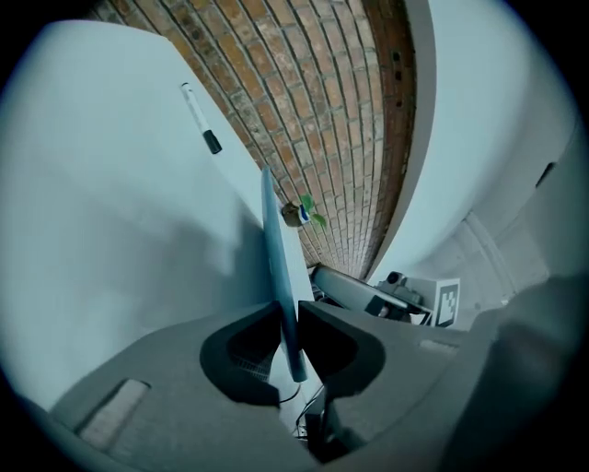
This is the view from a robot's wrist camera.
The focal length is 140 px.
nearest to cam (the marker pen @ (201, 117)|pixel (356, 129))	the marker pen @ (201, 117)
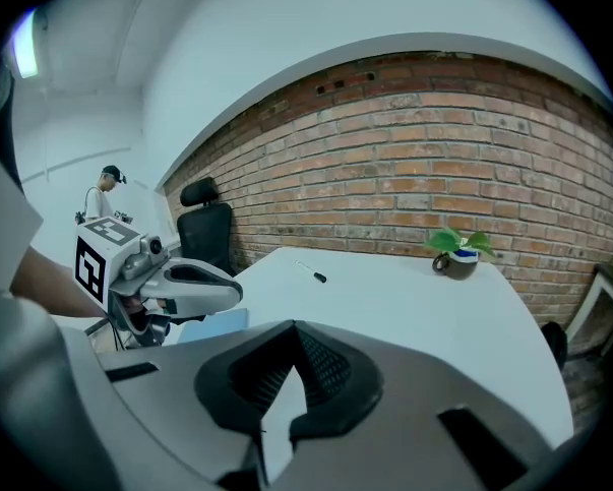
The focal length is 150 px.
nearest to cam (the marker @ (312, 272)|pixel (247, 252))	the marker @ (312, 272)
